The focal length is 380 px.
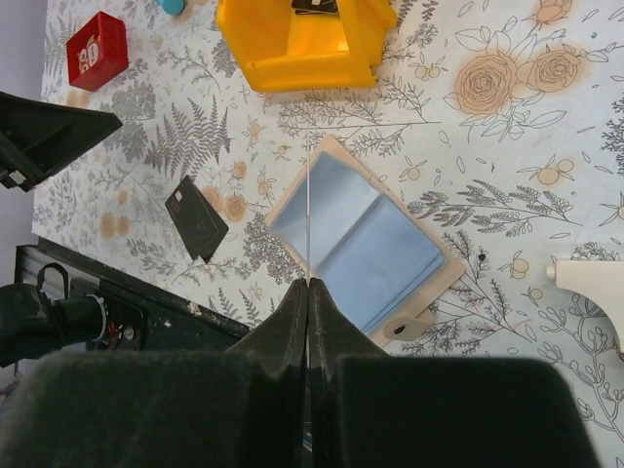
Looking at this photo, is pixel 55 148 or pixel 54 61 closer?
pixel 55 148

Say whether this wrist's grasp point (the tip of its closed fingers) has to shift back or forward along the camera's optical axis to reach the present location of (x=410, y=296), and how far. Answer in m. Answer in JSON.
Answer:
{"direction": "forward", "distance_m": 0.138}

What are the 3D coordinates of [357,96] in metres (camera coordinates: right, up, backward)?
(0.037, 0.119, -0.319)

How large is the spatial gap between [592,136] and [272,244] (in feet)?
0.856

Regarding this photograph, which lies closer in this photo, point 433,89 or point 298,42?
point 433,89

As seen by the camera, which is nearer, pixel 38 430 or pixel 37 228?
pixel 38 430

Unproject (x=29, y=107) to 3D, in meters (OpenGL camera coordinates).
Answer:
(-0.225, 0.103, -0.300)

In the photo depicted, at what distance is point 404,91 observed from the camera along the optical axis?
296 mm

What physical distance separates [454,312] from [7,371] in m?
0.852

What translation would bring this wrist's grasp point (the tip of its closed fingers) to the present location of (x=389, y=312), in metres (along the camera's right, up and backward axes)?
(0.061, -0.038, -0.146)

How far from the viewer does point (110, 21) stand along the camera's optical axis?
0.498 meters

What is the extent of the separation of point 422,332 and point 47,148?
33.2cm

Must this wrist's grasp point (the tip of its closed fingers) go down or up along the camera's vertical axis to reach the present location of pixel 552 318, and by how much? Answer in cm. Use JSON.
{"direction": "down", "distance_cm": 3.2}

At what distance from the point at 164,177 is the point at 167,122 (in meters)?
0.068

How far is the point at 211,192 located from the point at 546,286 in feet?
1.067

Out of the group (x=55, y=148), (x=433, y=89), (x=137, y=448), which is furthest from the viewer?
(x=55, y=148)

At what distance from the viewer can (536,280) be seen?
0.247 metres

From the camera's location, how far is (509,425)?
0.029 m

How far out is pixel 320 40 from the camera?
337 mm

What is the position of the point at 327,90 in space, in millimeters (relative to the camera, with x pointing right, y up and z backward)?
(13, 130, -336)

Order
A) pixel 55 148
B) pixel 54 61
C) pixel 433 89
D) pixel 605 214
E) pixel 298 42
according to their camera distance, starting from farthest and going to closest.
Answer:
pixel 54 61
pixel 298 42
pixel 55 148
pixel 433 89
pixel 605 214

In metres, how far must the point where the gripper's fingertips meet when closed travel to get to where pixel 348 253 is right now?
0.167

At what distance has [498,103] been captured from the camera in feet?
0.849

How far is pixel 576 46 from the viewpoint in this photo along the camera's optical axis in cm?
23.4

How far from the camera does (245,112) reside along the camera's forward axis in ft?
1.280

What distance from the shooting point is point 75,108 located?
318 mm

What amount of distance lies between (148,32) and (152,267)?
300mm
